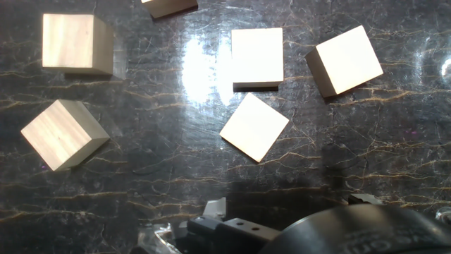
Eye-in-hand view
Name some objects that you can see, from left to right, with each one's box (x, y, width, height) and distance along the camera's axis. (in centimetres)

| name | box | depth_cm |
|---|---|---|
| wooden cube | [21, 99, 88, 71] | 36.8 |
| wooden cube | [42, 14, 71, 60] | 36.3 |
| wooden cube | [220, 93, 69, 69] | 36.6 |
| wooden cube | [231, 28, 53, 59] | 36.7 |
| wooden cube | [306, 26, 77, 71] | 36.5 |

